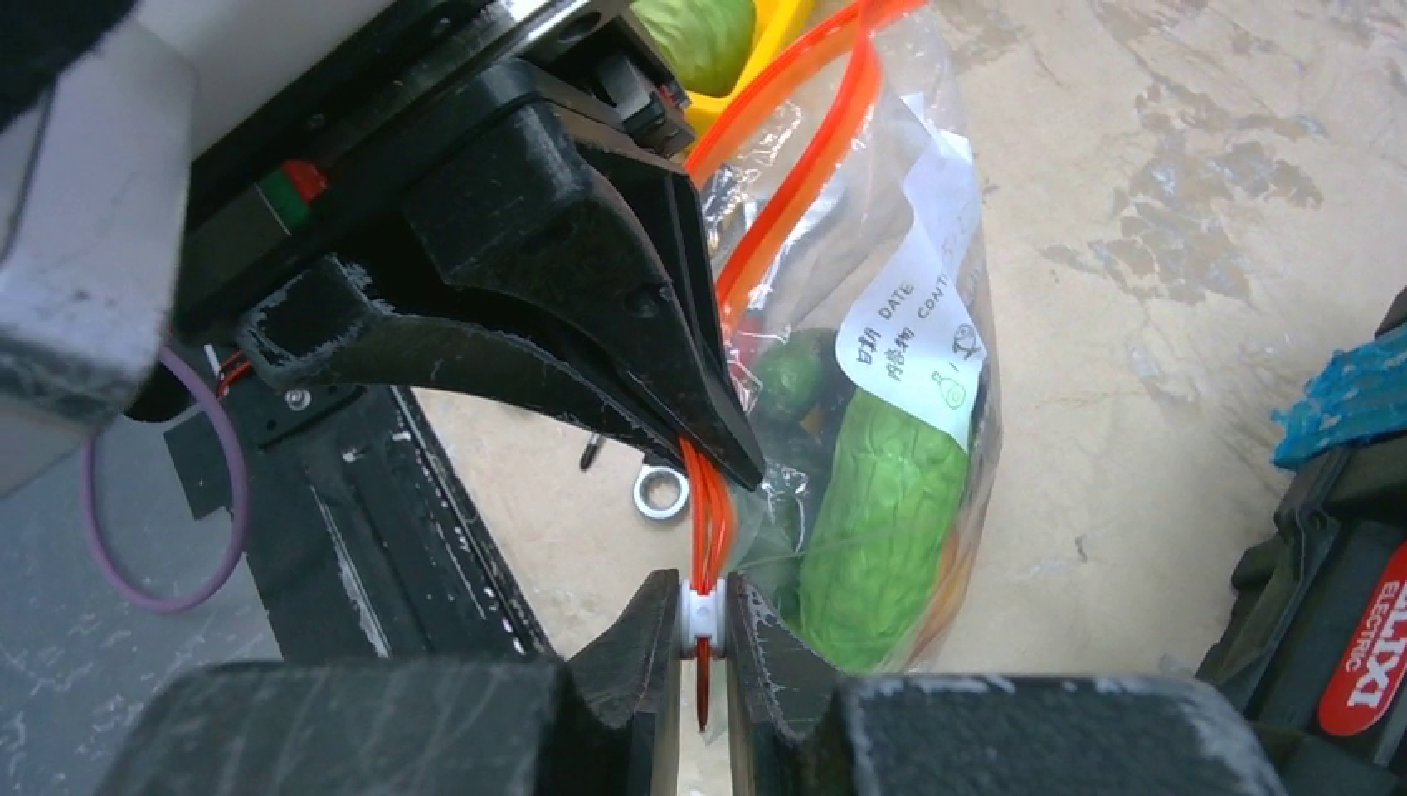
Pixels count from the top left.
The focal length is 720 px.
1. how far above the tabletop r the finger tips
roughly 235 millimeters
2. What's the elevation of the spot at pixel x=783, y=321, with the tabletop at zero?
roughly 193 millimeters
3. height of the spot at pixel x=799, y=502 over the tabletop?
roughly 167 millimeters
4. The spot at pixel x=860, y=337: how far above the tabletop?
roughly 185 millimeters
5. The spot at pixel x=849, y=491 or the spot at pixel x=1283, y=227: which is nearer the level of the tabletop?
the spot at pixel x=1283, y=227
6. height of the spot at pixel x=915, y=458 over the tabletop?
roughly 168 millimeters
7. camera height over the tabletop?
roughly 384 millimeters
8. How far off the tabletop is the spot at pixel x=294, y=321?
roughly 307 millimeters
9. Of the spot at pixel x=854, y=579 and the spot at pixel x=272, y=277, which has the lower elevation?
the spot at pixel x=854, y=579
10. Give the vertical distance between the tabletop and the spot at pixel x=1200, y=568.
roughly 0 millimeters
